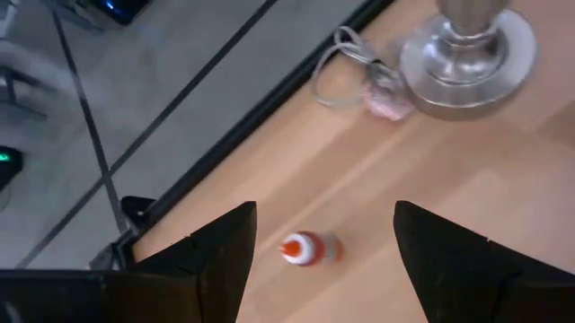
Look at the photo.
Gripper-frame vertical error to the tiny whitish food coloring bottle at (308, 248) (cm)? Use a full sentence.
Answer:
Viewed through the wrist-mounted camera, the tiny whitish food coloring bottle at (308, 248) is displaced vertically from the gripper's boresight by 10.2 centimetres down.
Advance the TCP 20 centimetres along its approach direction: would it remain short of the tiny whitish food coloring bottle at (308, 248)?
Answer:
no
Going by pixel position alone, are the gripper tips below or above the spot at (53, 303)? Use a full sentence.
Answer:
The gripper tips appear above the spot at (53, 303) in the picture.
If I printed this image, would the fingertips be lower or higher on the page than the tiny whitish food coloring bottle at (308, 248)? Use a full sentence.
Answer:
The fingertips are higher in the image.
